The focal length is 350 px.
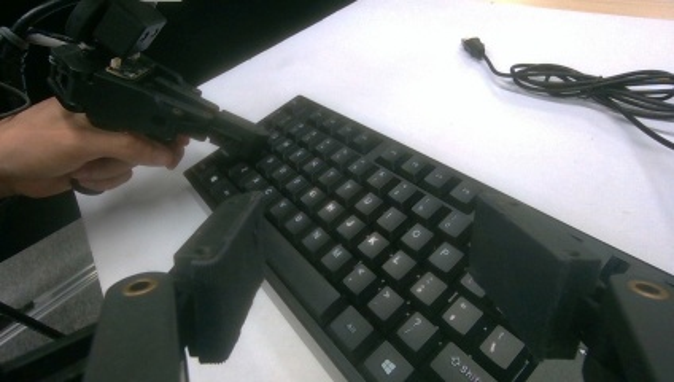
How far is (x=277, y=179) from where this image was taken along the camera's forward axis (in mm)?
245

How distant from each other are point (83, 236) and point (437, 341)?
1.50 meters

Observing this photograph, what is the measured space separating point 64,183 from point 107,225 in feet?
0.15

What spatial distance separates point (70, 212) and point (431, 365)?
1426 millimetres

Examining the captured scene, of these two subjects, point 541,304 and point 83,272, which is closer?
point 541,304

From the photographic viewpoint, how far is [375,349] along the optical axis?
15.3 cm

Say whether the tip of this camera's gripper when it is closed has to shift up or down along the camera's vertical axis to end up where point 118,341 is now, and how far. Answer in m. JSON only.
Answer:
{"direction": "down", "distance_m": 0.016}

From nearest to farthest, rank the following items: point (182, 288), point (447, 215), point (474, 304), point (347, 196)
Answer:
point (182, 288) → point (474, 304) → point (447, 215) → point (347, 196)

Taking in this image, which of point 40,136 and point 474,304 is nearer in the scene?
point 474,304

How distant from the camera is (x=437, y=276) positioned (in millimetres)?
170

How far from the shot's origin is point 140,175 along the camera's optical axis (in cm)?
32.4

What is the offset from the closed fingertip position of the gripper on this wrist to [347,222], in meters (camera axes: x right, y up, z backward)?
(-0.002, -0.012, -0.090)

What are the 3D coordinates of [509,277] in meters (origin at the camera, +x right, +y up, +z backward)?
(0.041, -0.021, -0.082)

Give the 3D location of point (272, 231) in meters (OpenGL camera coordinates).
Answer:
(-0.040, -0.025, -0.214)

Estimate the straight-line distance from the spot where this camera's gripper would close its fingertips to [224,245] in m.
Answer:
0.05

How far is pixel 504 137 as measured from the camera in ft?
0.83

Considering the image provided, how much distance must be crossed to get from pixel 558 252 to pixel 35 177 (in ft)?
1.03

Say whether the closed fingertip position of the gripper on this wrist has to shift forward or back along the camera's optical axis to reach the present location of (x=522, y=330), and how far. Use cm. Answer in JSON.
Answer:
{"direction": "back", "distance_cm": 3.4}

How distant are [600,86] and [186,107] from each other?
0.29 meters

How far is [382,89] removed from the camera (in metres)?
0.34

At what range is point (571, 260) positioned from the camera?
0.07m

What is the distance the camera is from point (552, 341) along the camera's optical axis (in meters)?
0.07

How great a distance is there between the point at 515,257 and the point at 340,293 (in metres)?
0.11

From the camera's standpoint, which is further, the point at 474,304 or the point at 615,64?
the point at 615,64

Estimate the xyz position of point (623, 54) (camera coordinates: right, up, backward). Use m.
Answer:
(0.242, 0.115, -0.289)

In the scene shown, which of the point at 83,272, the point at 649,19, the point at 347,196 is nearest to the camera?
the point at 347,196

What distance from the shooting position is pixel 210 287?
0.07 m
